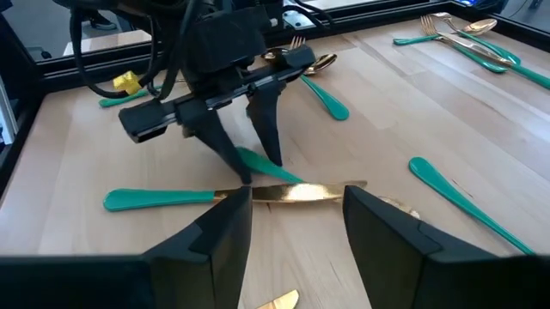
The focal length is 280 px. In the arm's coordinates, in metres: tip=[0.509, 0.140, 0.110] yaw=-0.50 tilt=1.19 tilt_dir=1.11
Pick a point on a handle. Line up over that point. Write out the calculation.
Handle: at (123, 198)
Where the gripper would land: (306, 305)
Offset right in the picture ≈ -0.154 m
Offset up in the picture ≈ 0.088 m
Picture right, in the arm's axes = (cos(yaw), sin(yaw)) = (cos(-0.50), sin(-0.50)) = (0.878, -0.479)
Picture up, in the arm's axes = (-sin(yaw), cos(yaw)) = (0.479, 0.878)
Move = offset right × picture right + offset up × picture up = -0.154 × (0.878, -0.479) + 0.088 × (0.479, 0.878) = (-0.093, 0.151) m
Goal = tip + move = (0.509, 0.140) + (-0.093, 0.151) = (0.416, 0.291) m
Length of the move = √((-0.093)² + 0.151²) = 0.177 m
Already lined up (within 0.02 m)? 0.177 ≥ 0.02, so no
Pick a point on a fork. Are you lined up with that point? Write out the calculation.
Fork: at (339, 112)
Where the gripper would land: (306, 305)
Offset right in the picture ≈ 0.056 m
Offset up in the picture ≈ 0.207 m
Picture right, in the arm's axes = (cos(yaw), sin(yaw)) = (cos(-0.50), sin(-0.50)) = (0.878, -0.479)
Picture up, in the arm's axes = (-sin(yaw), cos(yaw)) = (0.479, 0.878)
Move = offset right × picture right + offset up × picture up = 0.056 × (0.878, -0.479) + 0.207 × (0.479, 0.878) = (0.148, 0.155) m
Goal = tip + move = (0.509, 0.140) + (0.148, 0.155) = (0.657, 0.295) m
Length of the move = √(0.148² + 0.155²) = 0.214 m
Lined up (within 0.02 m)? 0.214 ≥ 0.02, so no
